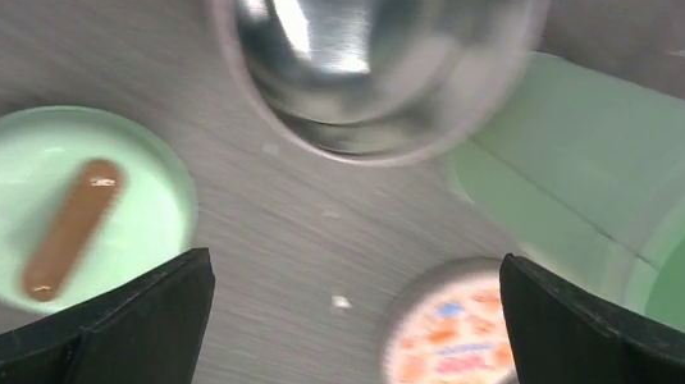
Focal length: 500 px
1. Looking through the camera, which side of the cartoon-printed lid @ (446,357) does the mint-green lid @ (17,168) not sit on, left or right?
1. left 2. right
2
2. To push the cartoon-printed lid @ (446,357) toward the mint-green lid @ (17,168), which side of the cartoon-printed lid @ (446,357) does my hand go on, right or left, from the camera's view?
1. right 2. left
1
3. A robot ignoring depth compares the image sizes of the mint-green lid @ (17,168) and the cartoon-printed lid @ (446,357). Would it overestimate or underestimate the true size of the mint-green lid @ (17,168) relative to the cartoon-printed lid @ (446,357)?
1. underestimate 2. overestimate
2
4. If a cord tied at the lens exactly reached the cartoon-printed lid @ (446,357), would it be too short for the mint-green lid @ (17,168)?
1. yes 2. no
2
